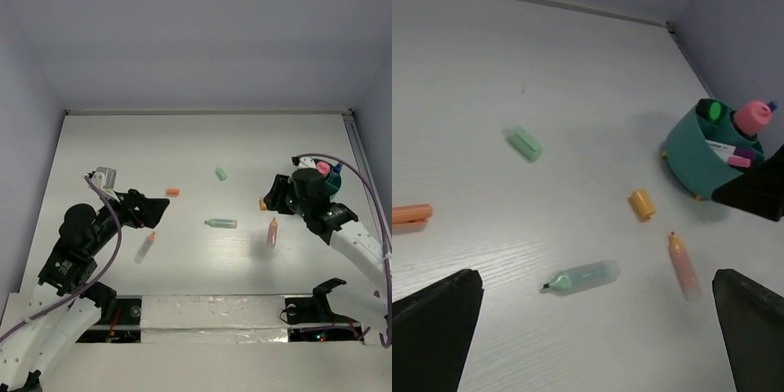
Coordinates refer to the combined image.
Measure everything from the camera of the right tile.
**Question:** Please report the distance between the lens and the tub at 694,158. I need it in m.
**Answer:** I'd estimate 0.59 metres.

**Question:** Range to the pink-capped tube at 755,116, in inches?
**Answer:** Its depth is about 22 inches.

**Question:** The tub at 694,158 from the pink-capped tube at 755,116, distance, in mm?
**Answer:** About 101 millimetres.

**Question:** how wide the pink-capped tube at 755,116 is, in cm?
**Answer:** 5 centimetres or so.

